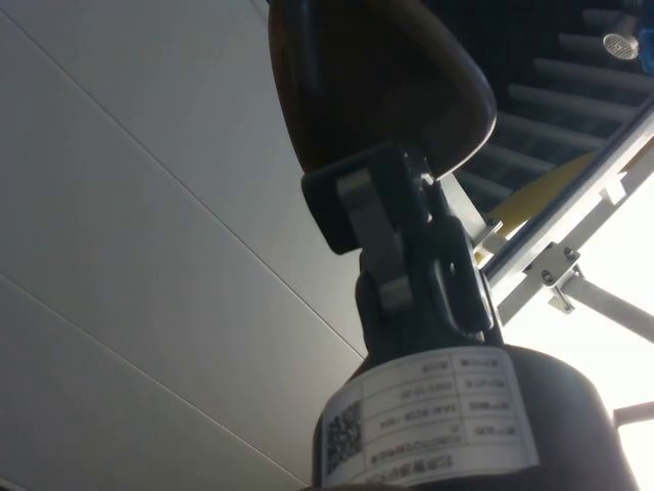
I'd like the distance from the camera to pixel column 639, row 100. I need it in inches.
Pixel column 639, row 100 sits about 91.5 inches away.
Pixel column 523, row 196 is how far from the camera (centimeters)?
The camera is 224.2 centimeters from pixel column 523, row 196.
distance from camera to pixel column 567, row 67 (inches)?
It's roughly 100.2 inches from the lens.
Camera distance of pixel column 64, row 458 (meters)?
Roughly 1.548 meters from the viewpoint.
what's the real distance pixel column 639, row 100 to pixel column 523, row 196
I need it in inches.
Roughly 23.0 inches in a straight line.
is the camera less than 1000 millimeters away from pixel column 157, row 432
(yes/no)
no
